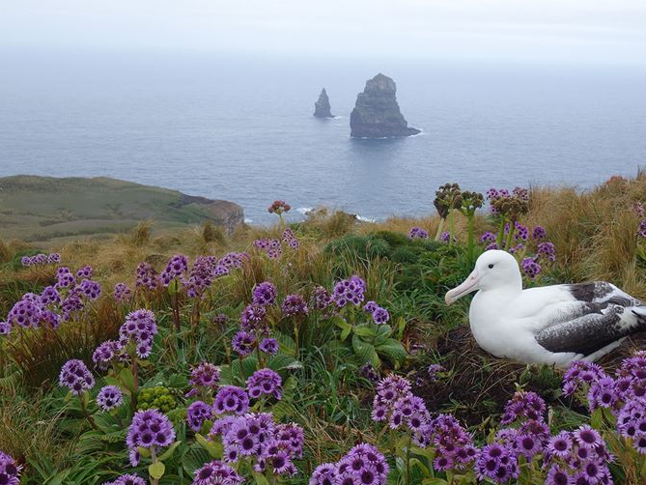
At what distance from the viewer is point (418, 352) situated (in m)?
5.05

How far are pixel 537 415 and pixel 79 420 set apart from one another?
9.11ft

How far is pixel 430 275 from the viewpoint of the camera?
6393 mm

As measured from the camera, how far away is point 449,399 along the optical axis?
4.39m

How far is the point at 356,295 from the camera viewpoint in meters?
4.80

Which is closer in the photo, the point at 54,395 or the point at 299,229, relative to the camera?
the point at 54,395

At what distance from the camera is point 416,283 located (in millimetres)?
6384

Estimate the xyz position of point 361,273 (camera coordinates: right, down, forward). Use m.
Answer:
(0.35, 0.28, 6.11)

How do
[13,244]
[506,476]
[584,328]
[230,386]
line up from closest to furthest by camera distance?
[506,476] < [230,386] < [584,328] < [13,244]

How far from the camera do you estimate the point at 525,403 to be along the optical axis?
2.56m

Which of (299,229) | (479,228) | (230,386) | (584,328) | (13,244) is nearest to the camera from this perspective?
(230,386)

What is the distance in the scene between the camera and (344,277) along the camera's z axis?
6.32 meters

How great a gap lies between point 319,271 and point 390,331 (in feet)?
4.29

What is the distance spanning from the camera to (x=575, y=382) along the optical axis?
282 cm

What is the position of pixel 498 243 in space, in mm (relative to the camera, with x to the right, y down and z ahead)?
(1848, 16, 7107)

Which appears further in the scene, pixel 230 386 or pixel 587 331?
pixel 587 331

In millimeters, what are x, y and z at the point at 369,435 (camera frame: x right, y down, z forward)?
(262, 1085, 3847)

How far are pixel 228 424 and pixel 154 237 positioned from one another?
14.7 m

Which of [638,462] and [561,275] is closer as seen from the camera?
[638,462]

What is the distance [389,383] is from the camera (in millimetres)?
2810

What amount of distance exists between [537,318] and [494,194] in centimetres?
293

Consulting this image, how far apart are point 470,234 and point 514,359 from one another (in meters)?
1.96

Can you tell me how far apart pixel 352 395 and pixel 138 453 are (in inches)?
69.5
